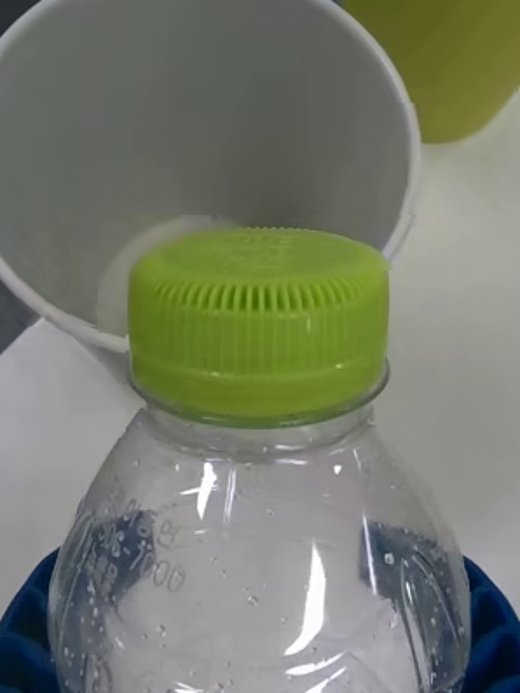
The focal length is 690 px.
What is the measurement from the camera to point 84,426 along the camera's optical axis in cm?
49.0

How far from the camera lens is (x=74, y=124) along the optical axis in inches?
15.12

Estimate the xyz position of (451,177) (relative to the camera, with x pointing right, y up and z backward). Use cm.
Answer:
(16.1, 14.3, -57.3)

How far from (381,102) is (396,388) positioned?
0.796 feet

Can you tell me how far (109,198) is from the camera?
46.6cm

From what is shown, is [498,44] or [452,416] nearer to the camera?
[498,44]

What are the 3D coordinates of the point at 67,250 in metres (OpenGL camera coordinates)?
(-0.123, 0.062, -0.437)

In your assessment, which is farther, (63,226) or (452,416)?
(452,416)

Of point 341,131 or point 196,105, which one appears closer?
point 341,131

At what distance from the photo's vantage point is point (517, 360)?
1.738 ft

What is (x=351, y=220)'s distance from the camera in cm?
39.1

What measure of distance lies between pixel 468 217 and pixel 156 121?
277 millimetres

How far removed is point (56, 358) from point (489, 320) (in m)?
0.332

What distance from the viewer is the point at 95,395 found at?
497mm

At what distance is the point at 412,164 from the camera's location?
1.012ft

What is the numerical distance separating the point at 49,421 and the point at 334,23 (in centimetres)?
32.3

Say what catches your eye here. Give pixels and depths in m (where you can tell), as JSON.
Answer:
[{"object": "plastic bottle", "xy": [262, 587]}, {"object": "cap", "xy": [259, 318]}, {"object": "gray bin", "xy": [177, 144], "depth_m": 0.452}]

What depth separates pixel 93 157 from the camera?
1.381ft
